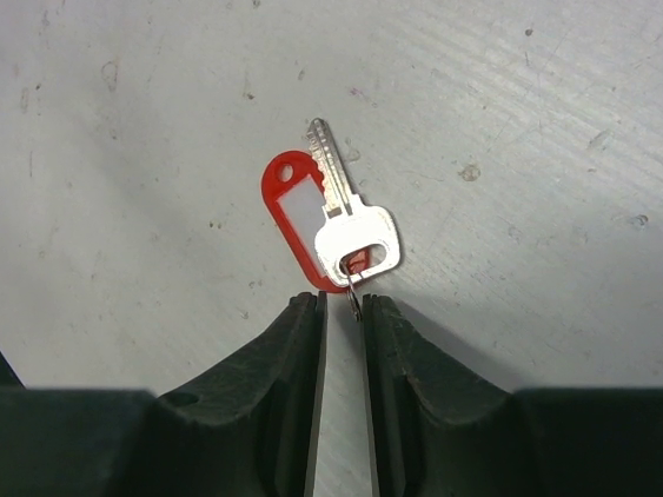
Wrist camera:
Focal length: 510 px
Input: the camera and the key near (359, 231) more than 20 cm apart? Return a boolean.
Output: false
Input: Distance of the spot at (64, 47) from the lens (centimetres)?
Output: 22.5 cm, roughly.
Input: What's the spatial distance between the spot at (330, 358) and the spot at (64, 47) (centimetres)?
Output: Estimated: 18.0 cm.
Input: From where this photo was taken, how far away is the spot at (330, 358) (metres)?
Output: Estimated at 0.161 m.
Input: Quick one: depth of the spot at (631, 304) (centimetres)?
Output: 12.0 cm from the camera.
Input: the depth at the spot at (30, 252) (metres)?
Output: About 0.239 m.
